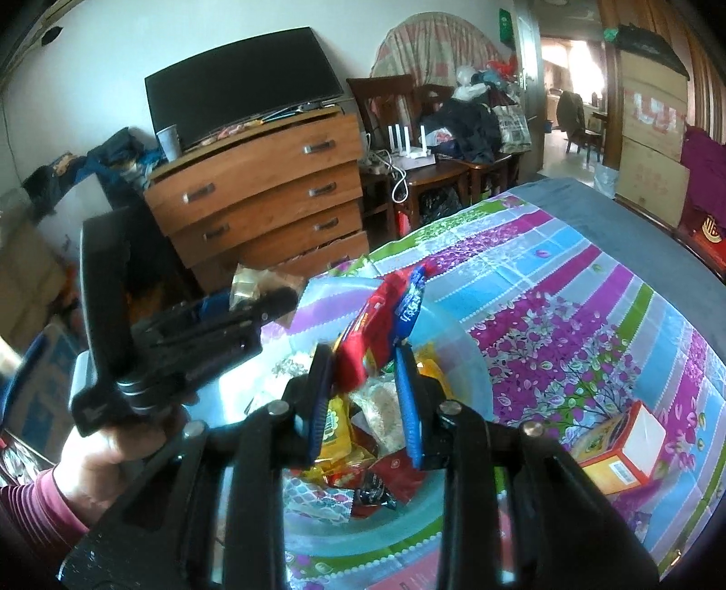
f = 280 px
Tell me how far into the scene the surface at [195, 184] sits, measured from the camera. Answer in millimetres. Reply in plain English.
The surface at [195, 184] has a depth from the camera of 745 mm.
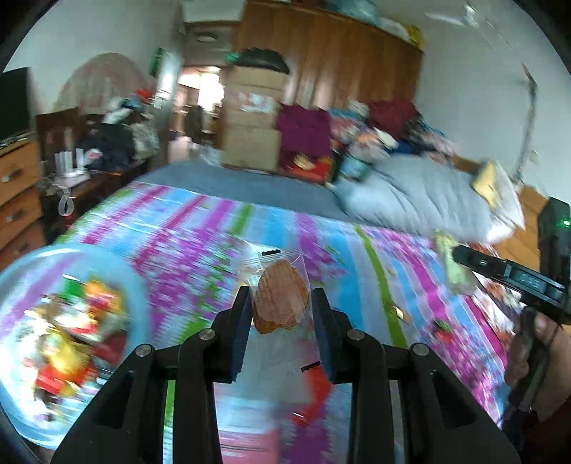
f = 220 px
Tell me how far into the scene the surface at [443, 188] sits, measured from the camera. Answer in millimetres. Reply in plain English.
The surface at [443, 188] has a depth from the camera of 895 mm.
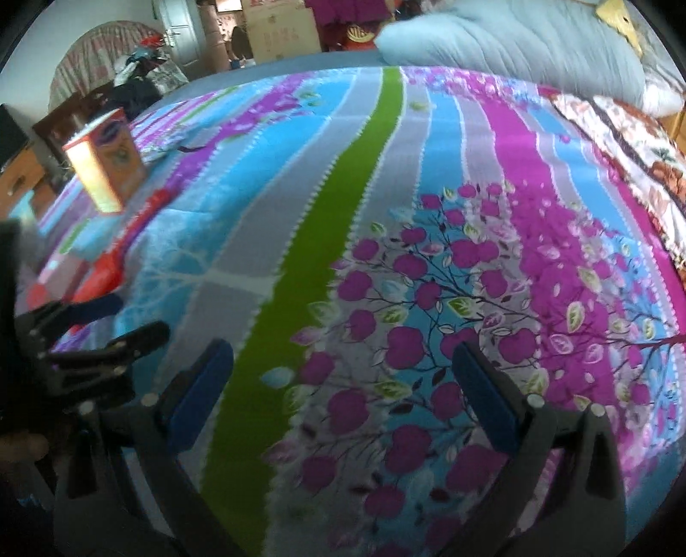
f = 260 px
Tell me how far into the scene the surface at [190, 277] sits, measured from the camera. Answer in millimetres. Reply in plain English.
The surface at [190, 277] has a depth from the camera of 192 mm.
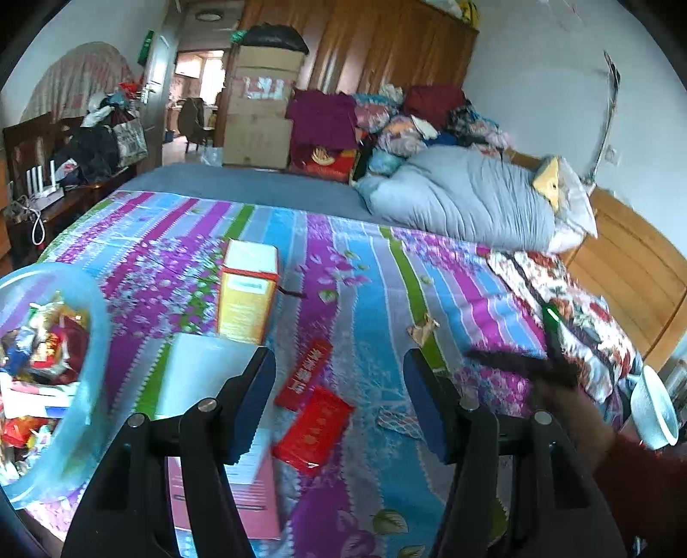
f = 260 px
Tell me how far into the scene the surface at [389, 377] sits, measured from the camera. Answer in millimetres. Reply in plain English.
The surface at [389, 377] has a depth from the camera of 401 mm.
